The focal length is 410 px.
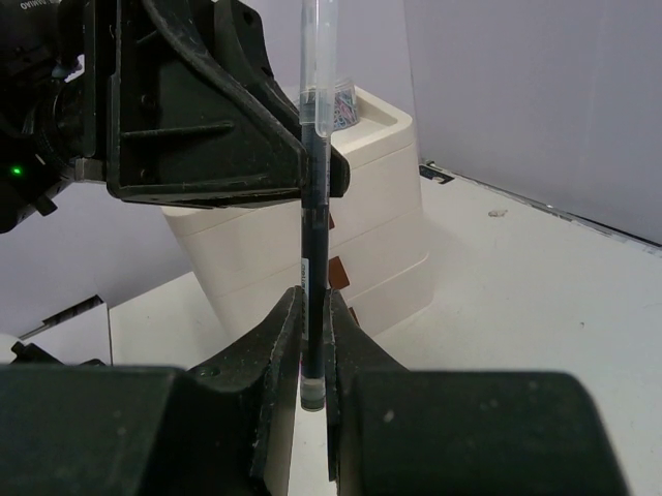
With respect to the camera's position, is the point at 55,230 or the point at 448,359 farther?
the point at 55,230

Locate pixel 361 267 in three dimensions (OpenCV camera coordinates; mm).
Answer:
(35, 15, 467)

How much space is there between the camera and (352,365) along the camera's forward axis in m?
0.080

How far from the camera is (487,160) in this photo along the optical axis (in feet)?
2.570

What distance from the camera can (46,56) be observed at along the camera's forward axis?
20.4 cm

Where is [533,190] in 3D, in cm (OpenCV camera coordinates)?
(36.3, -11.4, 72.4)

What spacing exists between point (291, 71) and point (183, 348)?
510 mm

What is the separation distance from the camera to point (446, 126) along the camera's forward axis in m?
0.836

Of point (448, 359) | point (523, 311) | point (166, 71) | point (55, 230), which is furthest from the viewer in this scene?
point (55, 230)

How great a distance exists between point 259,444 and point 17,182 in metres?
0.247

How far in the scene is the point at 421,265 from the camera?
1.678 feet

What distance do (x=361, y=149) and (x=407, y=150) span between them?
0.057 meters

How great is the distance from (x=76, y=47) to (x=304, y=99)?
16.1 cm

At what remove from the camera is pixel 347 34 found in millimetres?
749

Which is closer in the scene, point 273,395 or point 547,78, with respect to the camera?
point 273,395

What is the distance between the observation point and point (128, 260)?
0.742 meters

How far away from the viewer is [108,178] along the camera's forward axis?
0.161m

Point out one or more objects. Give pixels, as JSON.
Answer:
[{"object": "clear cap", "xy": [319, 103]}]
